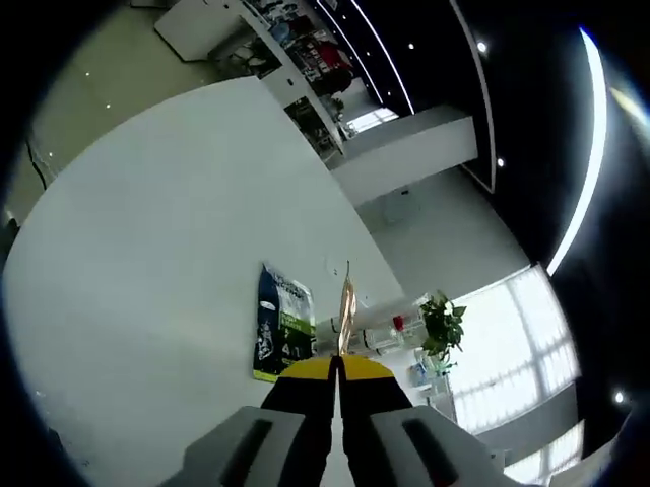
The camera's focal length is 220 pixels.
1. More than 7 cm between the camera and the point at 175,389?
yes
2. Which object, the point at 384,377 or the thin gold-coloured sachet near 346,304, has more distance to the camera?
My answer is the thin gold-coloured sachet near 346,304.
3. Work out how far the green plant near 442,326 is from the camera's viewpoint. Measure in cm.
Around 98.4 cm.
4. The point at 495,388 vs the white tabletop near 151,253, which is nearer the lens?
The white tabletop near 151,253.
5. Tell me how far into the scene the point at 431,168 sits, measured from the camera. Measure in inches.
Its depth is about 98.5 in.
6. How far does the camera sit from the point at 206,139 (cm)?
Looks like 24.6 cm.
